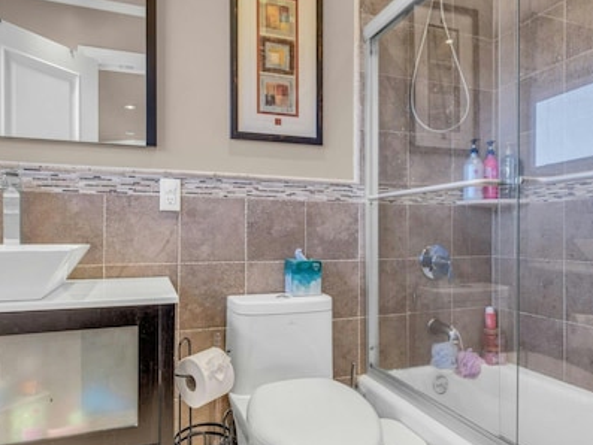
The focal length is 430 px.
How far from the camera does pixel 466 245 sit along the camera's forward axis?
1740 millimetres

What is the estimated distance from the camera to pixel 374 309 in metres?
1.93

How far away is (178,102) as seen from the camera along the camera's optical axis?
1.68 metres

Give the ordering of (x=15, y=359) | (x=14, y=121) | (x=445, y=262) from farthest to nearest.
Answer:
(x=445, y=262)
(x=14, y=121)
(x=15, y=359)

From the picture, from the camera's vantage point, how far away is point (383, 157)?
194cm

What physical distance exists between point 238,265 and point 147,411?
2.26 feet

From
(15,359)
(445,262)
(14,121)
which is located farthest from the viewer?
(445,262)

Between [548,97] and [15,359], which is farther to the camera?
[548,97]

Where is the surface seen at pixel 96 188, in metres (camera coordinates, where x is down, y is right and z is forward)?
(-0.12, -0.72, 1.57)

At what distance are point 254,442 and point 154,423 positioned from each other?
11.2 inches

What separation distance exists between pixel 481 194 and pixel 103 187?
139cm

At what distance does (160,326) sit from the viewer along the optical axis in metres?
1.19

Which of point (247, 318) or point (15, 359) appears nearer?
point (15, 359)

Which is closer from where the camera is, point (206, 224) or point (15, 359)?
point (15, 359)

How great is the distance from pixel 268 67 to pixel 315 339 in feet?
3.64

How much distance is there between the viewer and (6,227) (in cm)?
142

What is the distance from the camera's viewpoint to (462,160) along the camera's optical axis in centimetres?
176

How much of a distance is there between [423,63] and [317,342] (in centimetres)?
128

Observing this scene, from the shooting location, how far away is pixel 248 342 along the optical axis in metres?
1.55

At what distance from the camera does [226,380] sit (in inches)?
55.0

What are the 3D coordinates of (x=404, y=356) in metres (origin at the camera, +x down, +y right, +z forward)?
(0.58, 0.46, 1.83)

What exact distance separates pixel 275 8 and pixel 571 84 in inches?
47.6

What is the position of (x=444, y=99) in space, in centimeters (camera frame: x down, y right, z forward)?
(-53, 64, 187)
